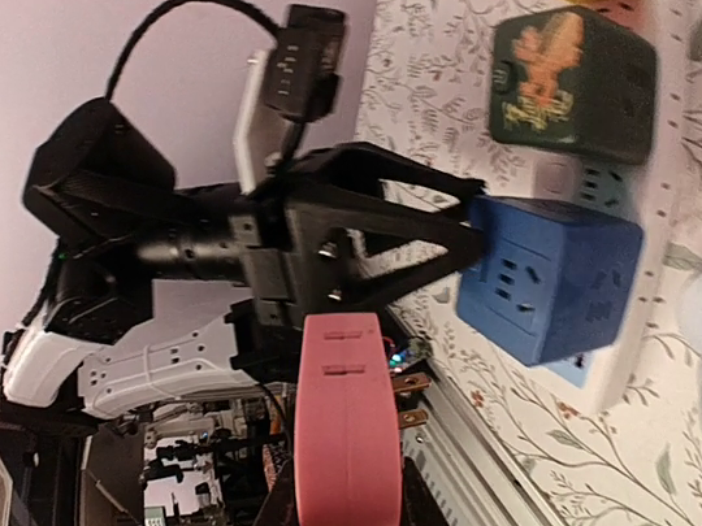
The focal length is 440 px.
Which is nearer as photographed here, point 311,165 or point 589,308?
point 589,308

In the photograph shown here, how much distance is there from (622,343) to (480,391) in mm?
155

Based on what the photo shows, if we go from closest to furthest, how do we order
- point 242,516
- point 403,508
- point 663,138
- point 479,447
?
point 403,508 → point 663,138 → point 479,447 → point 242,516

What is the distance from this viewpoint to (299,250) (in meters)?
0.180

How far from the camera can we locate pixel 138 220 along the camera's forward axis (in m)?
0.208

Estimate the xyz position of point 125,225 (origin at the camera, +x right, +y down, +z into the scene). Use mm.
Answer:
(-116, -19, 208)

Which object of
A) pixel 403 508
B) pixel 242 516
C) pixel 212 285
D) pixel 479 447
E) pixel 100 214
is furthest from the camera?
pixel 242 516

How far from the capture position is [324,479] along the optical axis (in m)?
0.064

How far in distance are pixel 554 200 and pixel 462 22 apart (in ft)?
0.639

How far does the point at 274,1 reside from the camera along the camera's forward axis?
1.540 ft

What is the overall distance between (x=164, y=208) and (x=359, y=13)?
1.431 feet

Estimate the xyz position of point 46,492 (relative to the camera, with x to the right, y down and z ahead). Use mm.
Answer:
(-3425, 2631, 3726)

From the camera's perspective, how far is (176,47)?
45.3cm

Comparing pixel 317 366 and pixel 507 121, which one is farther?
pixel 507 121

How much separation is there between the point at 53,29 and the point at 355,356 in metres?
0.536

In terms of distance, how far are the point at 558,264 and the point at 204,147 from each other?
1.576ft

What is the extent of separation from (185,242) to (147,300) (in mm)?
60

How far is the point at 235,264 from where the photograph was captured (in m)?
0.227

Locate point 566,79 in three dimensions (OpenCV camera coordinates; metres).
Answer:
(0.077, -0.065, 0.137)

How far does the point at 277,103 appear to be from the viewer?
0.617 feet

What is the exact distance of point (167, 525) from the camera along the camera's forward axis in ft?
9.350

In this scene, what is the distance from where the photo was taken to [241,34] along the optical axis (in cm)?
47.5

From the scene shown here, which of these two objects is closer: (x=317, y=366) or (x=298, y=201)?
(x=317, y=366)
